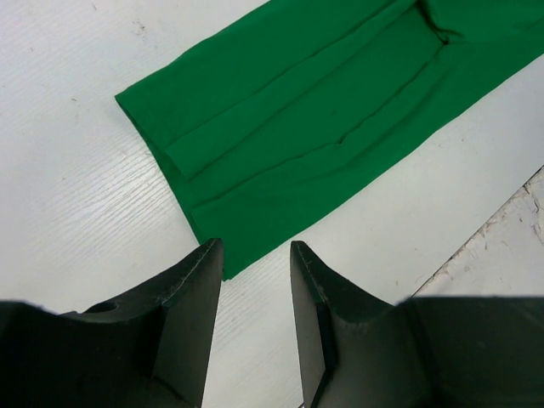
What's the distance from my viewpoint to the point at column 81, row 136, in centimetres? About 31.0 centimetres
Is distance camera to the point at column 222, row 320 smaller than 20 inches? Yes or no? Yes
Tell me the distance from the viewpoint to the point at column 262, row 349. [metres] About 0.358 metres
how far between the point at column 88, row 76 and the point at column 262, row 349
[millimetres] About 325 millimetres
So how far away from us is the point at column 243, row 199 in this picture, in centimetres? About 34.2 centimetres
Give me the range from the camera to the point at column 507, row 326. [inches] About 1.3 inches
